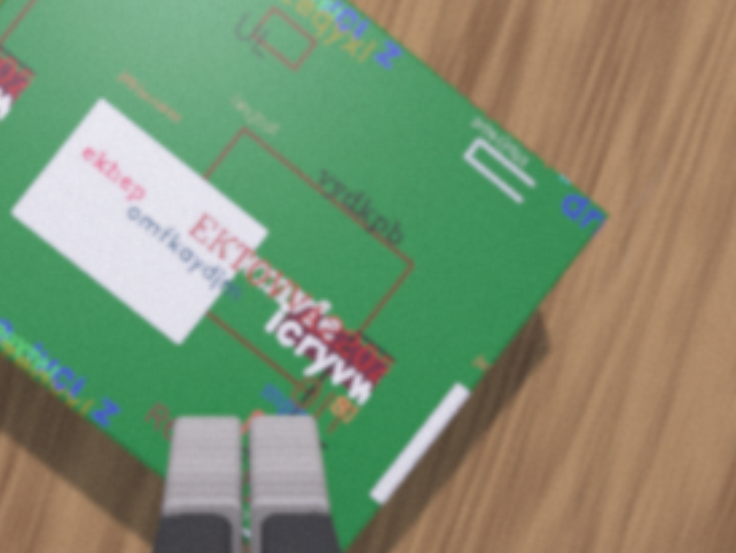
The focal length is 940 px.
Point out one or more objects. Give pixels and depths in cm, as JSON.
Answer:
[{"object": "box", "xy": [218, 194], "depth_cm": 15.2}]

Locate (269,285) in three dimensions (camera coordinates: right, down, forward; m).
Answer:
(-0.016, 0.002, 0.152)

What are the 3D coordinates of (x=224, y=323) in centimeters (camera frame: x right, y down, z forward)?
(-2.3, 0.8, 15.1)

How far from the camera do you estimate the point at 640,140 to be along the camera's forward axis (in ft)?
0.701

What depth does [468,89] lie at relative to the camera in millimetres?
208

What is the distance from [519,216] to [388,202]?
2.2 cm

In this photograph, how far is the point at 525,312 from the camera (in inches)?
6.26

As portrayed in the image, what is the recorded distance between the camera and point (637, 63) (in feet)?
0.704

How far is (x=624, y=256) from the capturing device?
212mm

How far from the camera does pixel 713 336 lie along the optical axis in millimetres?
214

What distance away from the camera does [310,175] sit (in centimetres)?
15.4

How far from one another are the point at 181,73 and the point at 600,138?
10.0 cm

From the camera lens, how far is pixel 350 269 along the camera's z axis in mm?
155
